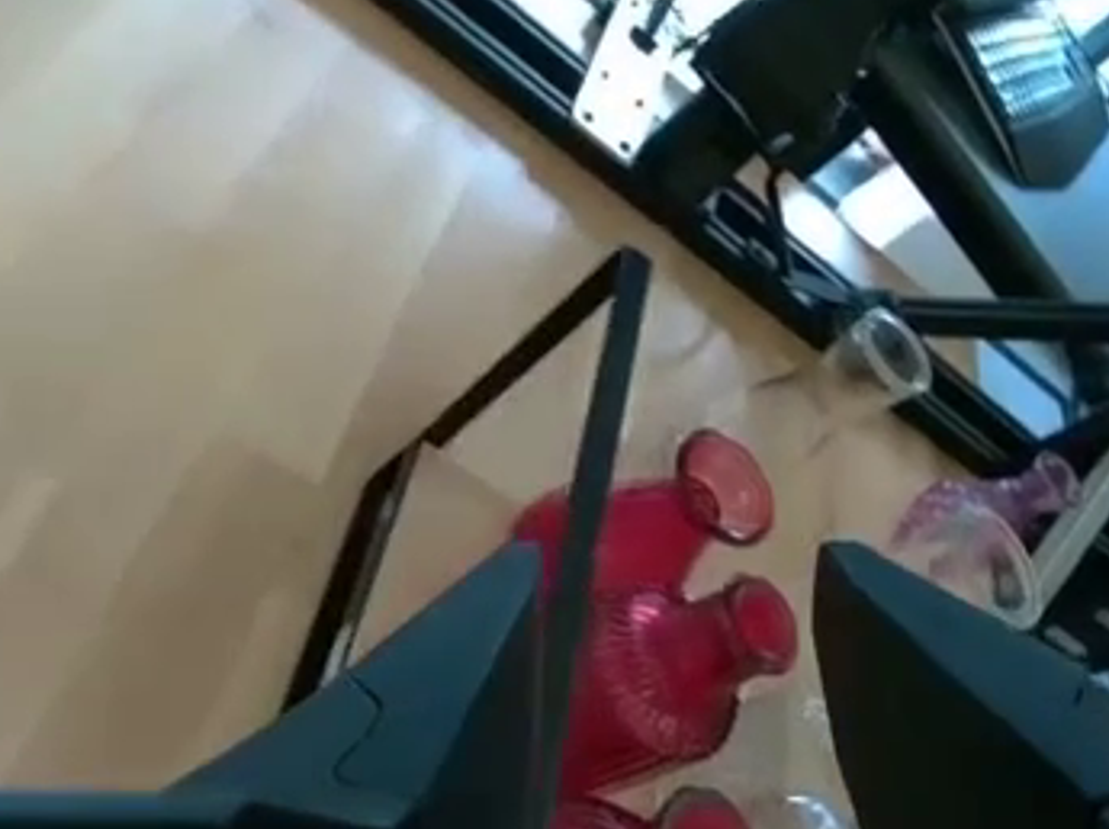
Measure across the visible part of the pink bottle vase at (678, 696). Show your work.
Physical span ≈ 5.0 cm
Edges: (664, 589), (687, 761)
Apparent span = √((687 - 664)² + (761 - 589)²) = 174 px
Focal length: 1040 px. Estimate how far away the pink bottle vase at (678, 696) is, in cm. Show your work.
Depth = focal length · physical span / apparent span = 1040 · 5.0 / 174 = 29.9 cm
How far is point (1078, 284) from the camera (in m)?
0.96
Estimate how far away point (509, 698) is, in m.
0.08
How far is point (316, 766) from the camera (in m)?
0.06
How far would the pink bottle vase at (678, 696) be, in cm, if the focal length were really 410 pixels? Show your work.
Depth = focal length · physical span / apparent span = 410 · 5.0 / 174 = 11.8 cm
